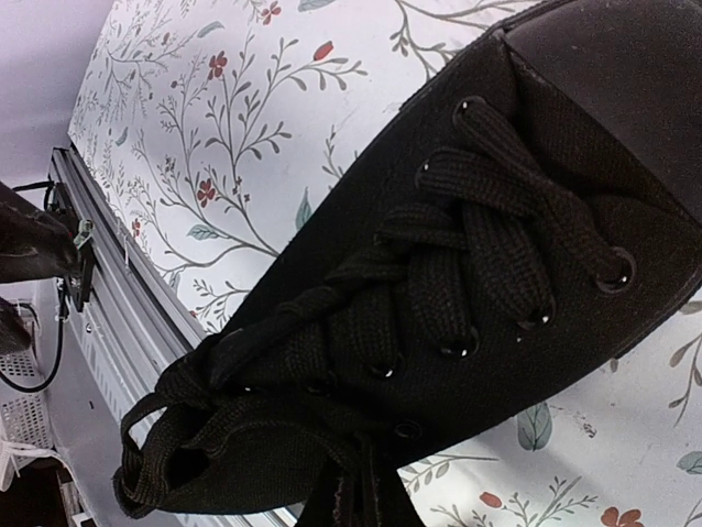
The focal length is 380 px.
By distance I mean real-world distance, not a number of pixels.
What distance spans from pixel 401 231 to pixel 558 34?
5.7 cm

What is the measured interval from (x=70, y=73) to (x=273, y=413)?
0.598m

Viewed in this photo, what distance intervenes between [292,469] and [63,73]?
0.605m

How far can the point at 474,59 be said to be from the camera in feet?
0.248

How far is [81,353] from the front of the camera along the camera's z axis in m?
0.324

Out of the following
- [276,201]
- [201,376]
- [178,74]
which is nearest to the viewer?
[201,376]

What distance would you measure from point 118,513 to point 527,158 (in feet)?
1.708

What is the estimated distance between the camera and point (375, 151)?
9.7 cm

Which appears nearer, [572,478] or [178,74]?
[572,478]

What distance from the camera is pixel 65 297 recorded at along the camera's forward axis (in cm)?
36.9

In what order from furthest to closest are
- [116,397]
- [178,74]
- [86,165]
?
[86,165] > [116,397] > [178,74]

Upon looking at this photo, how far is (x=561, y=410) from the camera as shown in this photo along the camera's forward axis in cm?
9.7

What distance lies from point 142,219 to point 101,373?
6.71 inches

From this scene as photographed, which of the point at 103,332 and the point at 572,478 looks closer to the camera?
the point at 572,478

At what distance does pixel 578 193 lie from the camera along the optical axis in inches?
2.40

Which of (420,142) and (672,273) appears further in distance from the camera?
(420,142)

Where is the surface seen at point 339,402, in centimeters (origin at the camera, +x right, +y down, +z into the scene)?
(-0.3, 3.2, 8.2)

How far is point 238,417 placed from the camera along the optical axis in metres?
0.077

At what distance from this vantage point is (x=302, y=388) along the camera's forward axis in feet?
0.261

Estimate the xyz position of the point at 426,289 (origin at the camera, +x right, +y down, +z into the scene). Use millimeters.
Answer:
(14, 5, 67)

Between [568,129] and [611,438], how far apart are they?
0.303 feet

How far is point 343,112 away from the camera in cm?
14.1

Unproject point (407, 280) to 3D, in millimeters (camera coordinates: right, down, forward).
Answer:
(11, 3, 71)
